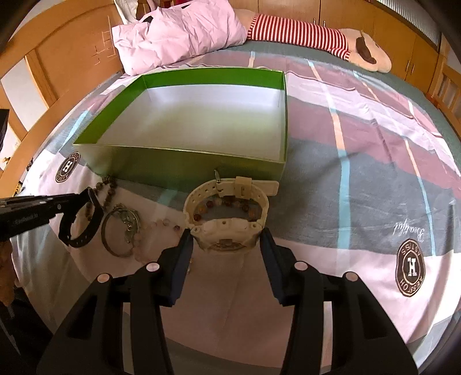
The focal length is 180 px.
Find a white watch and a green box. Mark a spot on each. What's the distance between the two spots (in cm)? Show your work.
White watch: pixel (232, 234), depth ~ 10.9 cm
Green box: pixel (175, 127), depth ~ 27.6 cm
Difference in the image plane ~ 16.0 cm
Depth difference = 27.6 - 10.9 = 16.7 cm
Straight-line distance = sqrt(difference in the image plane**2 + depth difference**2) = sqrt(16.0**2 + 16.7**2) = 23.1 cm
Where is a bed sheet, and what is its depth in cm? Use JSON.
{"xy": [370, 178], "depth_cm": 19.5}
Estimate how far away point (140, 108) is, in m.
0.308
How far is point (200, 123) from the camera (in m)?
0.276
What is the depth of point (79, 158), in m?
0.267
